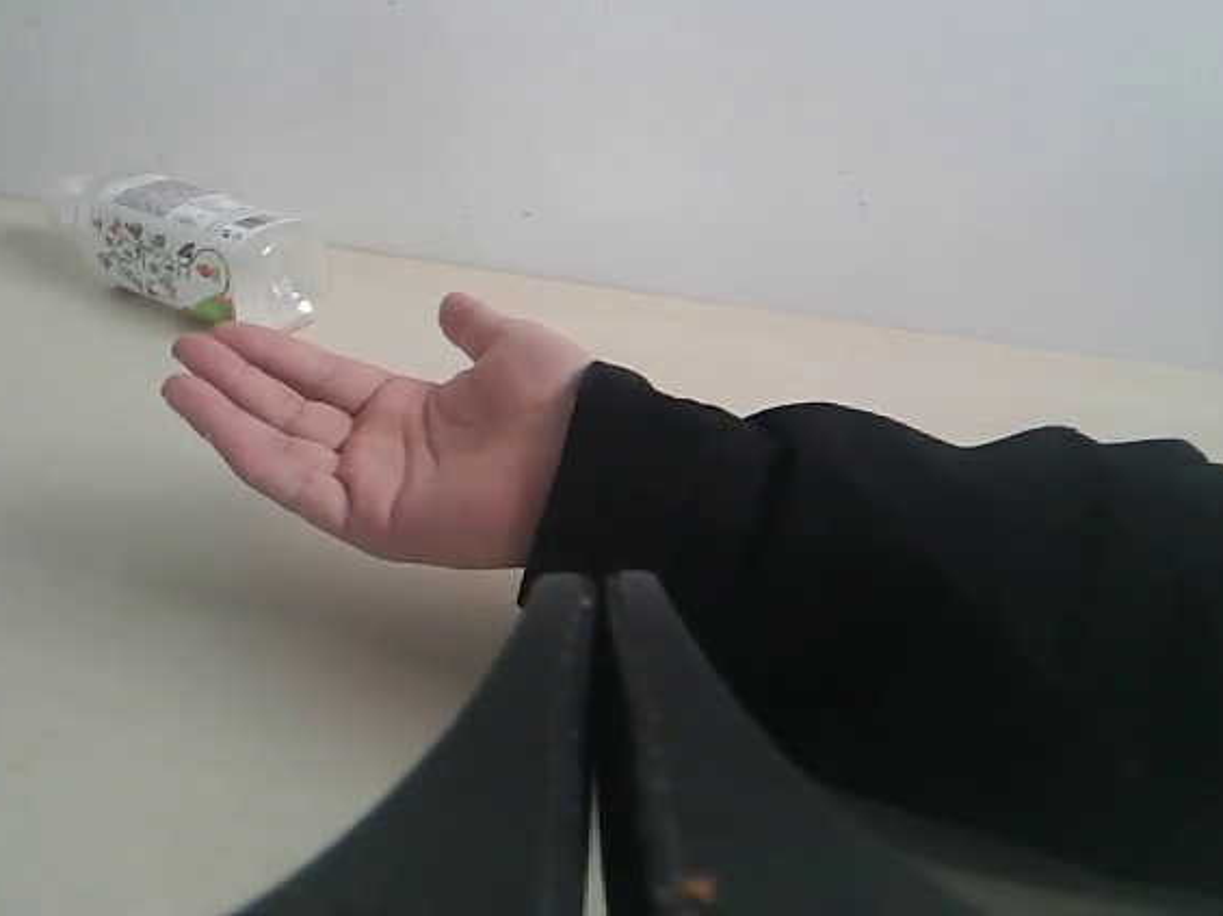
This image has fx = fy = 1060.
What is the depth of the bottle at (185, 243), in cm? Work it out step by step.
Physical size ≈ 6.8 cm
Edge pixels: (166, 303), (203, 189)
Size in the image = √((203 − 166)² + (303 − 189)²) = 120 px
Distance = focal length × physical size / size in the image = 1060 × 6.8 / 120 = 60.1 cm
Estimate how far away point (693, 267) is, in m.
0.704
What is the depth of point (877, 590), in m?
0.265
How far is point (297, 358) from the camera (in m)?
0.349
